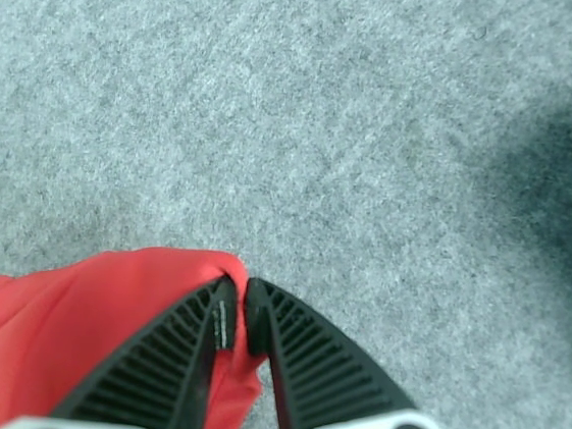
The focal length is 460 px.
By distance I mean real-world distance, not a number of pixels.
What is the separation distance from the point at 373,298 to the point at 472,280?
0.114ft

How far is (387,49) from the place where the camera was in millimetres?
185

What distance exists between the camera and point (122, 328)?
136 mm

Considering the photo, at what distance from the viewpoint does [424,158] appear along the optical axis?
172mm

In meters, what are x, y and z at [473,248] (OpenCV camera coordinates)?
(0.067, 0.012, 0.162)

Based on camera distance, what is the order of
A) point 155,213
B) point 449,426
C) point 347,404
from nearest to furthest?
point 347,404 → point 449,426 → point 155,213

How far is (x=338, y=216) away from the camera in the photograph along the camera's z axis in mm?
176

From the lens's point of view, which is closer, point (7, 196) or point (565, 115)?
point (565, 115)

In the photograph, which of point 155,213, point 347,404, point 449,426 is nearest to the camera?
point 347,404

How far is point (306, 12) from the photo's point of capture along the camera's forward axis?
0.197 meters

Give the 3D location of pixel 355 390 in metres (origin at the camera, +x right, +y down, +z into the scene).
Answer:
(0.013, 0.033, 0.086)

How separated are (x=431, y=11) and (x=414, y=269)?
0.341 ft

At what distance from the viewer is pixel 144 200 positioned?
0.198 meters

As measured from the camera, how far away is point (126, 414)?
83 mm

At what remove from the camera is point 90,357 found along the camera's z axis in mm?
136

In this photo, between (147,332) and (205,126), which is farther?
(205,126)

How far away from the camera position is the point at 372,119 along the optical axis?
0.591 ft

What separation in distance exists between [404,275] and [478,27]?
101mm

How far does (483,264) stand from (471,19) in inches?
3.77

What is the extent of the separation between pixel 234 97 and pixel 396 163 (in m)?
0.075

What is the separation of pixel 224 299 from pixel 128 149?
0.112m

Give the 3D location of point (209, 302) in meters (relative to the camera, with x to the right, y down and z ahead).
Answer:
(-0.020, 0.023, 0.120)
